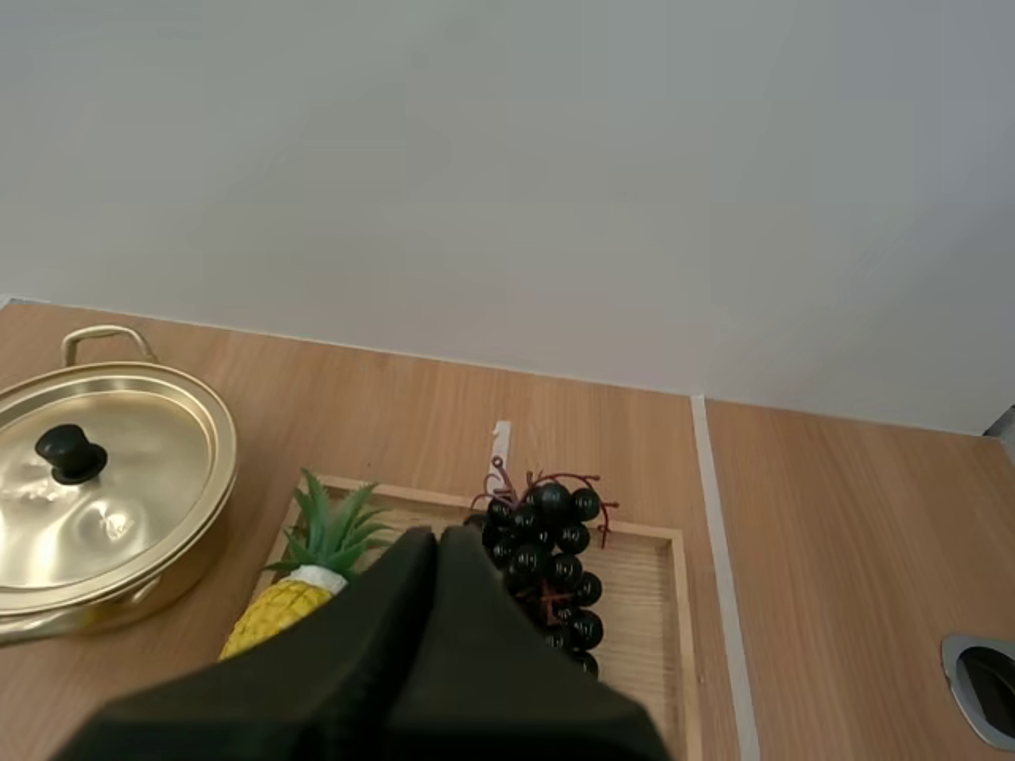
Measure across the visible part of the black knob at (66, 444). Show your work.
Real size ≈ 3.4 cm
Opposite edges: (54, 426), (89, 479)
Size in the image = √((89 − 54)² + (479 − 426)²) = 64 px
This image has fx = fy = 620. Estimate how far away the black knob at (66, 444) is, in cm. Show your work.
Depth = focal length × real size / size in the image = 620 × 3.4 / 64 = 32.9 cm
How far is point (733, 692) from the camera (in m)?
0.366
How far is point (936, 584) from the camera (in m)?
0.427
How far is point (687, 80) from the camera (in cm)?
34.7
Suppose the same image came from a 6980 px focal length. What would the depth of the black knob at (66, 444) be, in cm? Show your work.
Depth = focal length × real size / size in the image = 6980 × 3.4 / 64 = 370.8 cm
